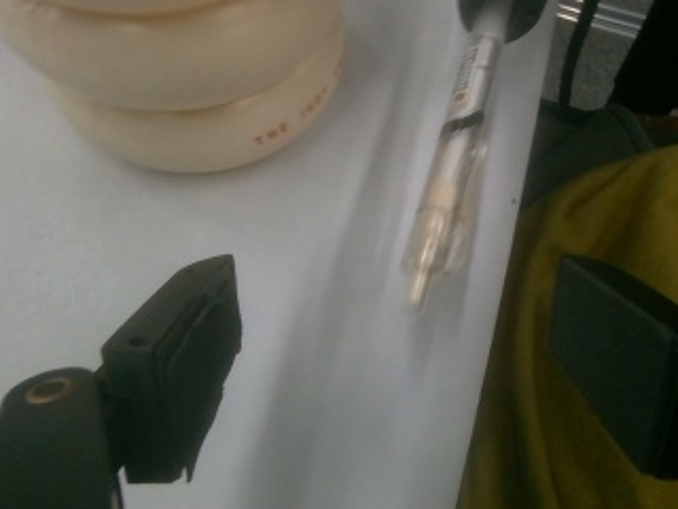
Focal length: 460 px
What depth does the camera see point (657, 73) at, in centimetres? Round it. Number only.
40
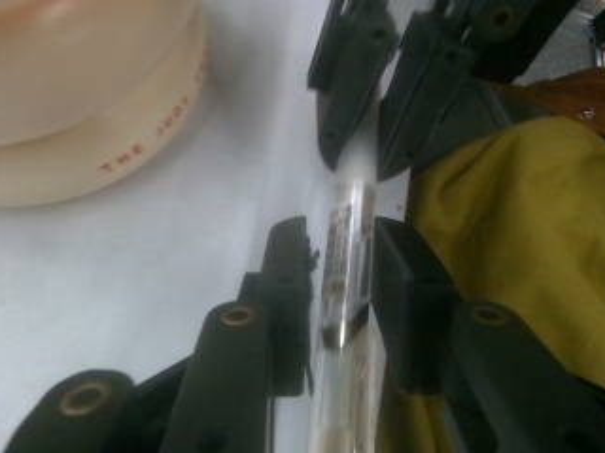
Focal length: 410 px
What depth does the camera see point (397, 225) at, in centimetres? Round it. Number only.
10
